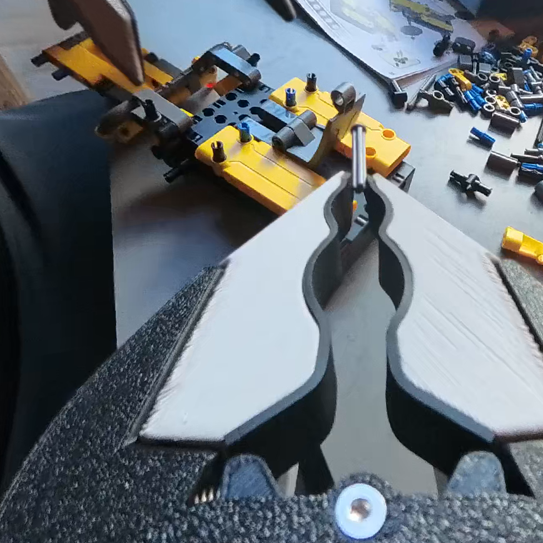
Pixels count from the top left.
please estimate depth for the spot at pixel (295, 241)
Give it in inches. About 4.1 inches
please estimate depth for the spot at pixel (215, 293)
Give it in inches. About 3.7 inches
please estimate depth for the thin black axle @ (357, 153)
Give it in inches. About 5.6 inches
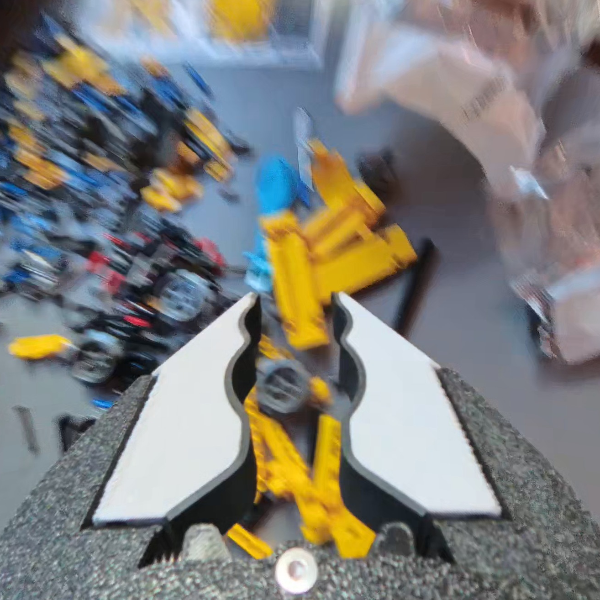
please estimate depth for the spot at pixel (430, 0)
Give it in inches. About 8.7 inches
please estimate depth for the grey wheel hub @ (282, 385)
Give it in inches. About 9.4 inches
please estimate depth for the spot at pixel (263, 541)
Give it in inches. About 9.0 inches
